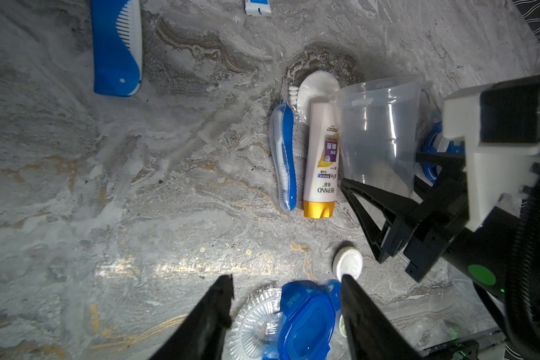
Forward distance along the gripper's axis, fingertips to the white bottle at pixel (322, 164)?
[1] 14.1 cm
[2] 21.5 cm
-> 1
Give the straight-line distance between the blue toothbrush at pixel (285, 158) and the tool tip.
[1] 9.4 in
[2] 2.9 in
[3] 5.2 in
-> 3
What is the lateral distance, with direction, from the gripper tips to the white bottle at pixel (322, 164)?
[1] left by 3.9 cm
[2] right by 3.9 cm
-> 2
